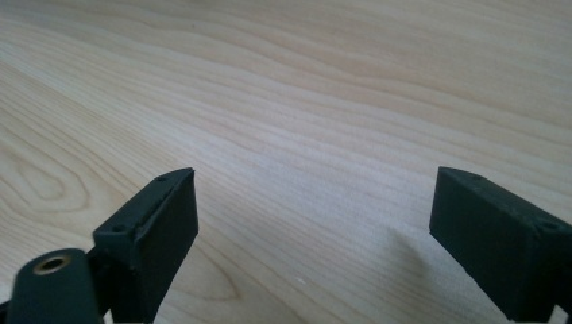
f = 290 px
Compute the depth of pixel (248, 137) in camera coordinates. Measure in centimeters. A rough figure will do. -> About 14 centimeters.
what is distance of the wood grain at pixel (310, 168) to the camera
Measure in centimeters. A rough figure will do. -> 13 centimeters or so.
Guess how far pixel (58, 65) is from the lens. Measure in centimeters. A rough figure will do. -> Close to 17 centimeters.
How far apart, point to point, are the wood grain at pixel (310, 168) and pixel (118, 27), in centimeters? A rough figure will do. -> Just about 16 centimeters.
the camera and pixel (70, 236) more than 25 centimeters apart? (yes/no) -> No
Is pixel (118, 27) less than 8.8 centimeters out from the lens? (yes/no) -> No
